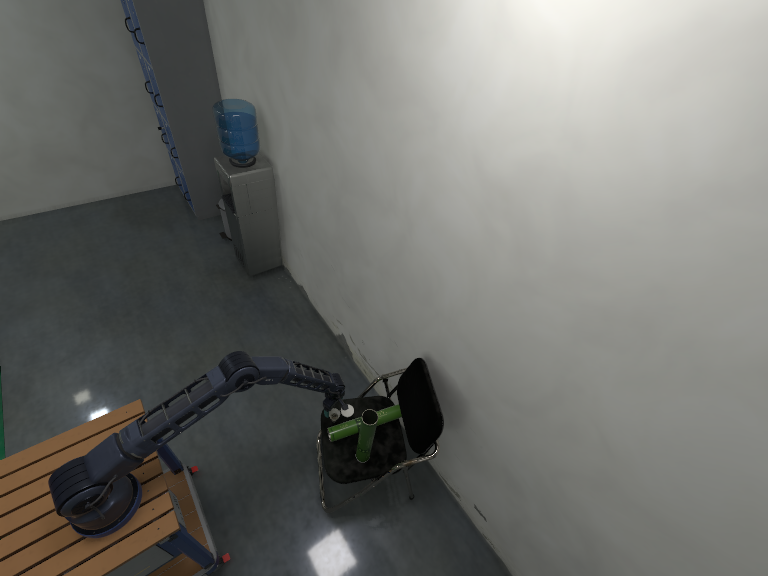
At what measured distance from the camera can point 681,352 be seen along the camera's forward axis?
2.922 feet

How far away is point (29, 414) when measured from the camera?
2.260 m

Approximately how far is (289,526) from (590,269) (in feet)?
6.501

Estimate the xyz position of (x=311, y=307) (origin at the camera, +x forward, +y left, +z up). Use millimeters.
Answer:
(3096, 602, -162)

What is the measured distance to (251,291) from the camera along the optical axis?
3145mm

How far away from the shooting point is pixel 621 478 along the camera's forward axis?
1.165 meters

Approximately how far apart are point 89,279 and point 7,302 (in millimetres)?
520

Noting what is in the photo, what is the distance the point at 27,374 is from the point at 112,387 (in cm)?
55.8

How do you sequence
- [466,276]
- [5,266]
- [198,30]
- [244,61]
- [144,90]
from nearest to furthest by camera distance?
1. [466,276]
2. [244,61]
3. [198,30]
4. [5,266]
5. [144,90]

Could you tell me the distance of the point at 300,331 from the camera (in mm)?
2914

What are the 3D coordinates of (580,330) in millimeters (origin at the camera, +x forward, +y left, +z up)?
(1096, -577, -125)

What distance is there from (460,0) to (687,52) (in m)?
0.607

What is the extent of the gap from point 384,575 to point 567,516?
1033 mm

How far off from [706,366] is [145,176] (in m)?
4.607

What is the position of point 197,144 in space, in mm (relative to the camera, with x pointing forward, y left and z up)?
(3259, 1630, 1254)

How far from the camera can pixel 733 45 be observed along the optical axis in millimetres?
645

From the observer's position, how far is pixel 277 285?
10.583ft

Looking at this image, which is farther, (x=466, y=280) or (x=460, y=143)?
(x=466, y=280)

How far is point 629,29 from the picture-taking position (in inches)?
29.67

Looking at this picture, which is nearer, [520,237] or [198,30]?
[520,237]

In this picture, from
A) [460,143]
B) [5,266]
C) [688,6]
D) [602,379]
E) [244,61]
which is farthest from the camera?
[5,266]

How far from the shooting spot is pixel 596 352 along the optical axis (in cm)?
107.9

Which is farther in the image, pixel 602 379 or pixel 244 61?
pixel 244 61
